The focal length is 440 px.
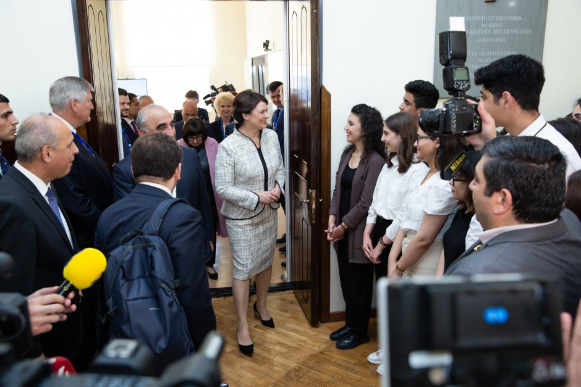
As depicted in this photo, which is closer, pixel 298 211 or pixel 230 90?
pixel 298 211

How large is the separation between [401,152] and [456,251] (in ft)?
2.79

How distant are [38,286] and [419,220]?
1819mm

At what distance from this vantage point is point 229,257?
4.83 m

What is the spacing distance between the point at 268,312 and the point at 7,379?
3.05 metres

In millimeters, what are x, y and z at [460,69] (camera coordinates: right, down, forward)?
(756, -552, 1945)

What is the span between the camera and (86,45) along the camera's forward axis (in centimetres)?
285

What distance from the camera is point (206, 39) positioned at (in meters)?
10.6

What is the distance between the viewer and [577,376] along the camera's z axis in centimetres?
87

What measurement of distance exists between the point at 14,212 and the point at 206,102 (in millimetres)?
7065

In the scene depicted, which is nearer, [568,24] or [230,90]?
[568,24]

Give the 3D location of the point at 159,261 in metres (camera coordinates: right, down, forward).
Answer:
(-0.47, 0.24, 1.56)

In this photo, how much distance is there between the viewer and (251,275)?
3.07 m

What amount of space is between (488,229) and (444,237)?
74cm

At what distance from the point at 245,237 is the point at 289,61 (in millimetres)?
1607

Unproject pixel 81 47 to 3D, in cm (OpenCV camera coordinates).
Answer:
(-136, -96, 286)

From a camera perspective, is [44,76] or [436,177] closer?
[436,177]

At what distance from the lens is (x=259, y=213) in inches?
121

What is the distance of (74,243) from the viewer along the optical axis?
6.68 feet

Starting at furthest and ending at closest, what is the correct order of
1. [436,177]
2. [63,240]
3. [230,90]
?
[230,90], [436,177], [63,240]

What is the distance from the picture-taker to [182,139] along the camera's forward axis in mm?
4234

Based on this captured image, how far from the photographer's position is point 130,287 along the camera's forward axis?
1.56 m

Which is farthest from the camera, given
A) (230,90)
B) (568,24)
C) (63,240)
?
(230,90)
